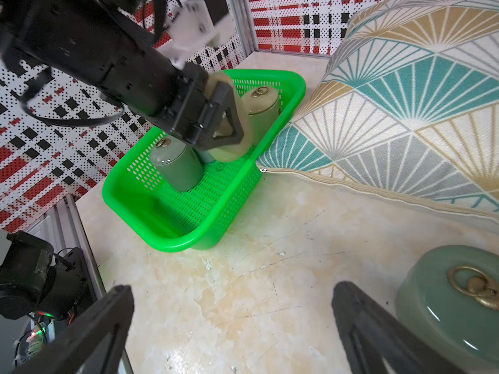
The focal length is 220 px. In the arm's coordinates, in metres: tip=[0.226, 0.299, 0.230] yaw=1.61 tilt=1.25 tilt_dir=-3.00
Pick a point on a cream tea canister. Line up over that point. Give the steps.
Cream tea canister: pixel (232, 152)
Where the gripper would land: (290, 362)
Offset right in the image ~ -0.022 m
Offset up in the image ~ 0.194 m
Image right, in the arm's axes = (cos(yaw), sin(yaw)) = (cos(1.61), sin(1.61)) = (-0.039, 0.999)
Image up, in the arm's axes = (-sin(yaw), cos(yaw)) = (-0.999, -0.039)
Move = offset right * image right + offset up * image up = -0.022 * (-0.039, 0.999) + 0.194 * (-0.999, -0.039) = (-0.193, -0.030) m
Goal = tip + move = (0.226, 0.299) + (-0.193, -0.030) = (0.033, 0.269) m
Length of the move = sqrt((-0.193)**2 + (-0.030)**2) = 0.195 m
Already lined up (within 0.02 m)? 0.195 >= 0.02, so no
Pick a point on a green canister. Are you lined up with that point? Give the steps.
Green canister: pixel (467, 309)
Where the gripper would land: (290, 362)
Offset right in the image ~ 0.145 m
Offset up in the image ~ 0.017 m
Image right, in the arm's axes = (cos(yaw), sin(yaw)) = (cos(1.61), sin(1.61)) = (-0.039, 0.999)
Image up, in the arm's axes = (-sin(yaw), cos(yaw)) = (-0.999, -0.039)
Move = offset right * image right + offset up * image up = 0.145 * (-0.039, 0.999) + 0.017 * (-0.999, -0.039) = (-0.023, 0.144) m
Goal = tip + move = (0.226, 0.299) + (-0.023, 0.144) = (0.203, 0.443) m
Length of the move = sqrt((-0.023)**2 + 0.144**2) = 0.146 m
Lined up (within 0.02 m)? 0.146 >= 0.02, so no
